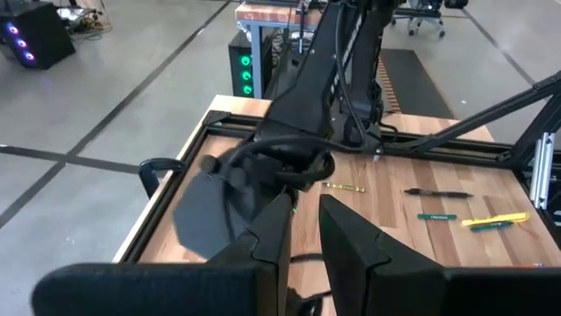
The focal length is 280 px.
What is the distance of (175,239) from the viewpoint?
50.7cm

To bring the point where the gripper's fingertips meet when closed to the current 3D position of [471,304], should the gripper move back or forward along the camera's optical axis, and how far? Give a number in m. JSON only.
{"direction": "back", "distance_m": 0.073}

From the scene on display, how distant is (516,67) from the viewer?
294.2cm

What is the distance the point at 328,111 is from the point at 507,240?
481mm

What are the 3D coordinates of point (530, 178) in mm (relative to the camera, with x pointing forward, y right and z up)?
(623, 551, -40)

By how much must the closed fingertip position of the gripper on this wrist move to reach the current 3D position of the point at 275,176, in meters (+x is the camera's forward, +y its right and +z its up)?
(0.125, -0.016, 0.006)

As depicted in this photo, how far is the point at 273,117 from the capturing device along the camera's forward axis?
0.919 feet

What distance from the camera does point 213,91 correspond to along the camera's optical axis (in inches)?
96.71

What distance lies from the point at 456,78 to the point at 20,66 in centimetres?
426.7

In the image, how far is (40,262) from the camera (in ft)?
4.394

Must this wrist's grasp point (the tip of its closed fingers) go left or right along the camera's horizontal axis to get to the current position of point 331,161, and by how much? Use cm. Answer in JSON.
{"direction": "right", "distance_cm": 3.9}

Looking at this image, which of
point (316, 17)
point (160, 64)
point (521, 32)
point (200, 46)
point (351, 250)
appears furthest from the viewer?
point (521, 32)

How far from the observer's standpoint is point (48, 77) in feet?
8.591

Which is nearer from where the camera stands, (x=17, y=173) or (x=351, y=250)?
(x=351, y=250)

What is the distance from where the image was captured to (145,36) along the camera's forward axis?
333.8 centimetres

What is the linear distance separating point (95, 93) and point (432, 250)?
2.790 metres

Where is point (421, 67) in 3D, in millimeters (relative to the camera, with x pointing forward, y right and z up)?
(2883, 1419, 953)

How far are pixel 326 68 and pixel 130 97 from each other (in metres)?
2.517

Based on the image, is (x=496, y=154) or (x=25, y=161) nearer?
(x=496, y=154)

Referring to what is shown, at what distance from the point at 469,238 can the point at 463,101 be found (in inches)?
93.28

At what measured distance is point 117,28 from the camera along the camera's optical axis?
3.514 m

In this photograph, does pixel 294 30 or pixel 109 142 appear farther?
pixel 109 142

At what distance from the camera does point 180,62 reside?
2860 mm

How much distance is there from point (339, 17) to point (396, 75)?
276.4cm

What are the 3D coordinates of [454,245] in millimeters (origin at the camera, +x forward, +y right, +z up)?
(508, 311, -153)

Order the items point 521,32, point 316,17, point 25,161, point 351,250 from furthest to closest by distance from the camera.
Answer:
point 521,32 > point 25,161 > point 316,17 > point 351,250

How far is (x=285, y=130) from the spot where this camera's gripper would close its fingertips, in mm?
168
